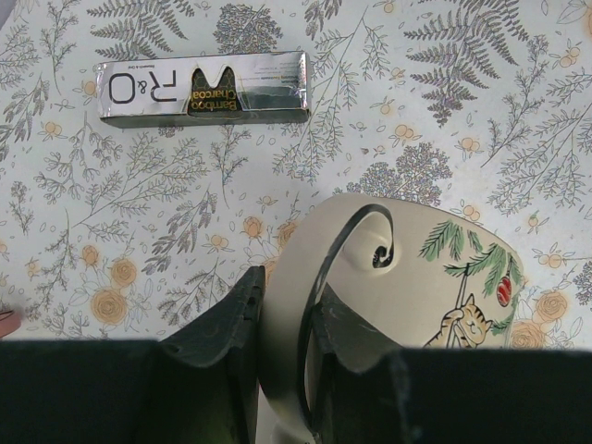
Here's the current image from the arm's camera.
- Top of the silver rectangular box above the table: 4.4 cm
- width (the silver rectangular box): 5.6 cm
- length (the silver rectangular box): 18.2 cm
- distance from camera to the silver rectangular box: 32.9 cm
